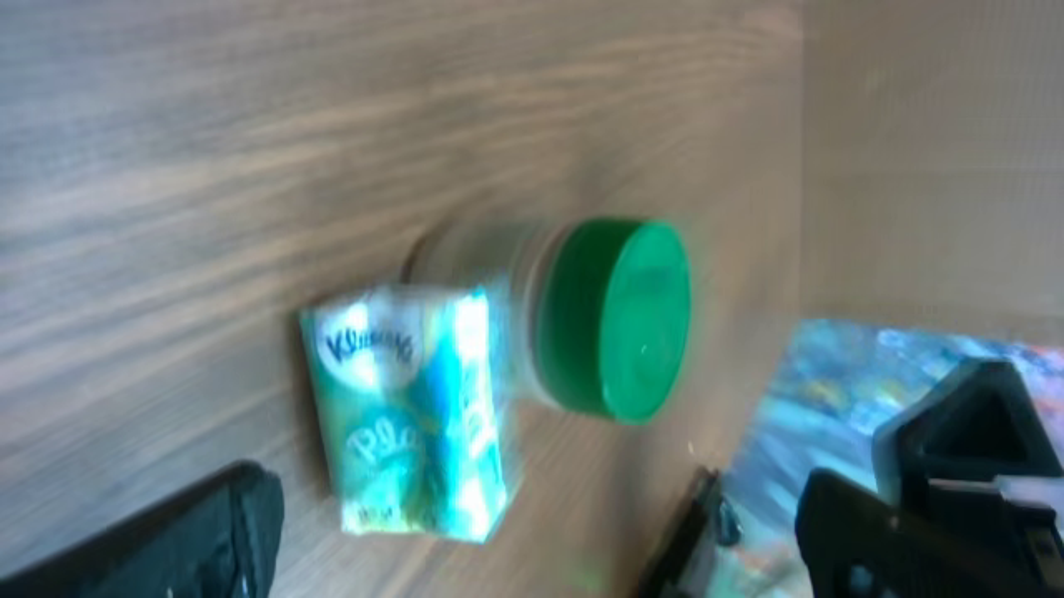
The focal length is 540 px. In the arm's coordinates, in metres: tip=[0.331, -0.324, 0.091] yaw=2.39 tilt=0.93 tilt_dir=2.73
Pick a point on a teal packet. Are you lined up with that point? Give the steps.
Teal packet: at (396, 341)
Spot straight below the gripper: (261, 375)
Error right in the picture ≈ 0.022 m
Error up in the picture ≈ 0.011 m
Picture right, in the arm's axes = (cos(yaw), sin(yaw)) = (cos(2.39), sin(2.39)) = (-0.731, 0.683)
Picture up, in the arm's axes = (-sin(yaw), cos(yaw)) = (-0.683, -0.731)
Move = error right · picture right + error up · picture up = 0.022 · (-0.731, 0.683) + 0.011 · (-0.683, -0.731) = (-0.024, 0.007) m
New position = tip + move = (0.331, -0.324) + (-0.024, 0.007) = (0.307, -0.317) m
Distance to move = √((-0.024)² + 0.007²) = 0.025 m
Lined up (within 0.02 m)? 0.025 ≥ 0.02, so no
